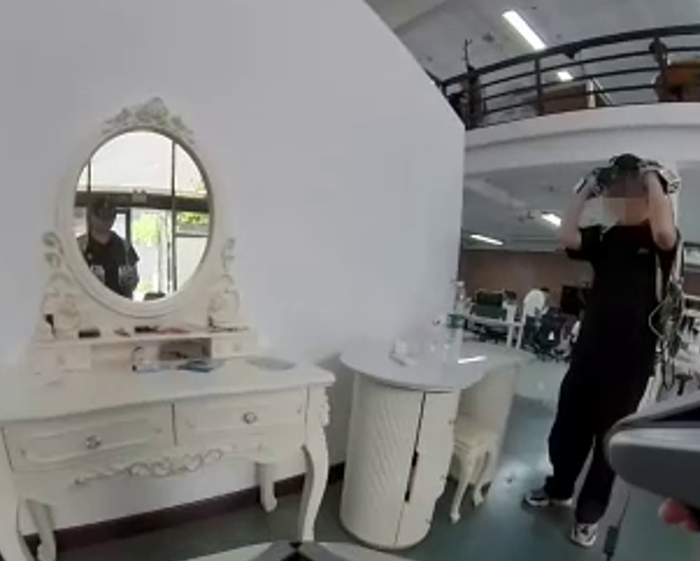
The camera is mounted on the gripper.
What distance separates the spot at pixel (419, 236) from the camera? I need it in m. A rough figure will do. 2.0
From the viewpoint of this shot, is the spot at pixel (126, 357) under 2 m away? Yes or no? yes
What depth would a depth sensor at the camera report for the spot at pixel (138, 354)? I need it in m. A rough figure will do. 1.0
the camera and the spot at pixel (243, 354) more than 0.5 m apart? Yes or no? yes
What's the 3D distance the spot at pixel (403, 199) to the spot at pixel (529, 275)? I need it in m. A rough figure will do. 5.3
